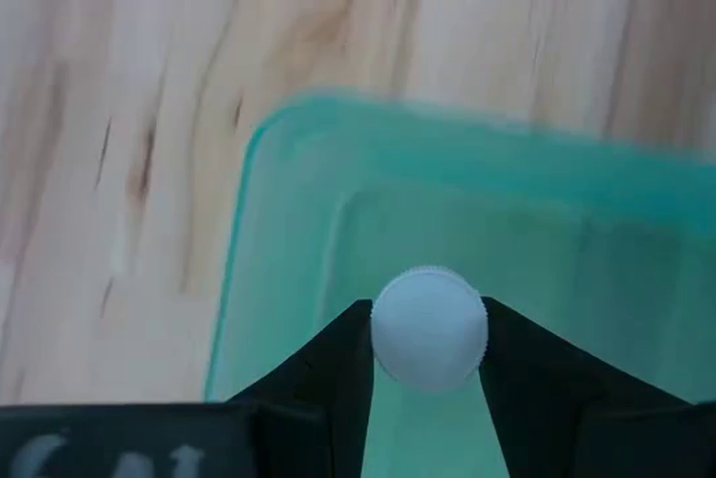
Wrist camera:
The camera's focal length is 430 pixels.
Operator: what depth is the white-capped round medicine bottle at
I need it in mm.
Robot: Approx. 89 millimeters
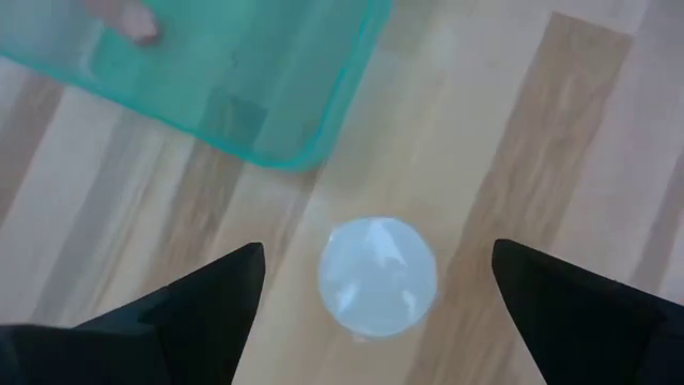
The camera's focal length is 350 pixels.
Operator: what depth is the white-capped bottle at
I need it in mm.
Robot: Approx. 134 millimeters
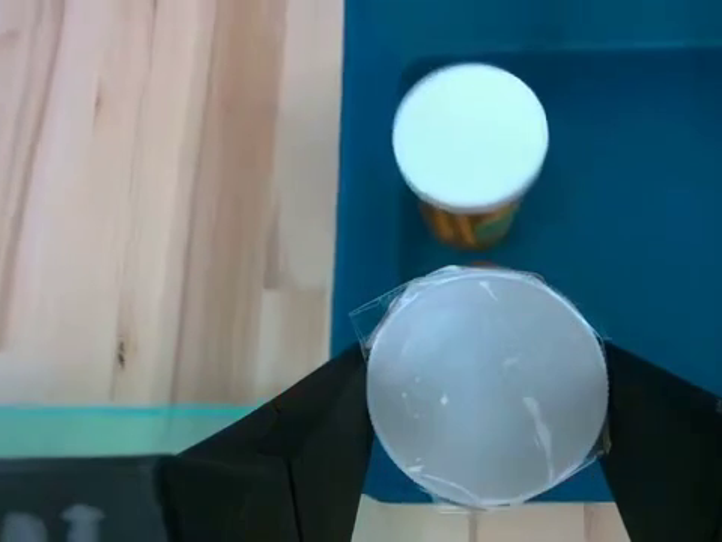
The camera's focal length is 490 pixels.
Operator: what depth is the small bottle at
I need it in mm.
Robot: Approx. 89 millimeters
